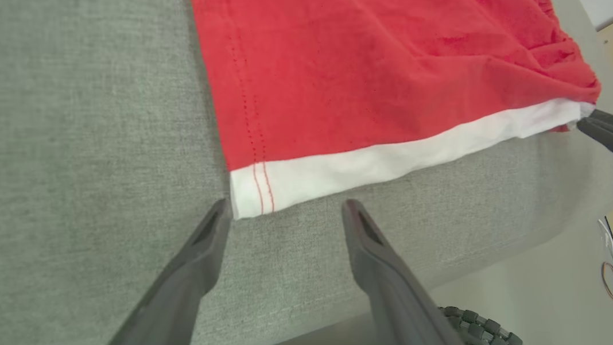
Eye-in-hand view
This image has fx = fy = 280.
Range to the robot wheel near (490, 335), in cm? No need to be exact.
Approximately 39 cm.
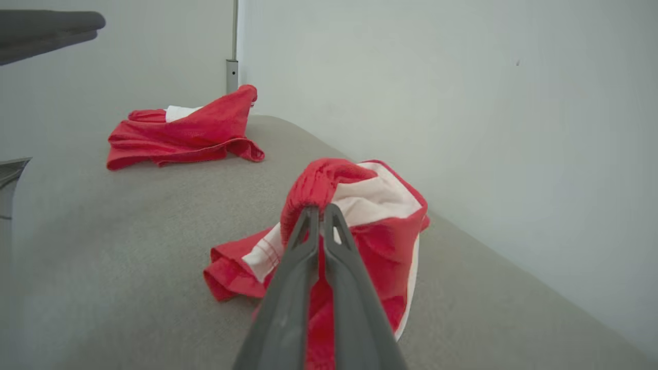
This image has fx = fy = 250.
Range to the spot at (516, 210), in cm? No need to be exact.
Approximately 45 cm.
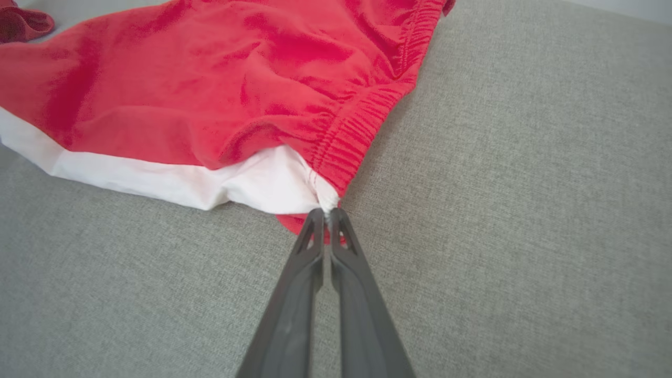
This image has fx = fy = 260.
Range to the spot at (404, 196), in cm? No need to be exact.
Approximately 13 cm.
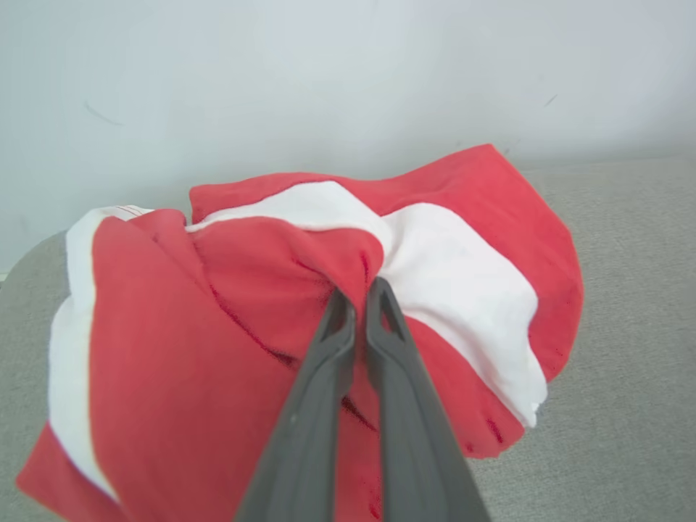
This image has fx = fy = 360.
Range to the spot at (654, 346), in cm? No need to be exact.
Approximately 27 cm.
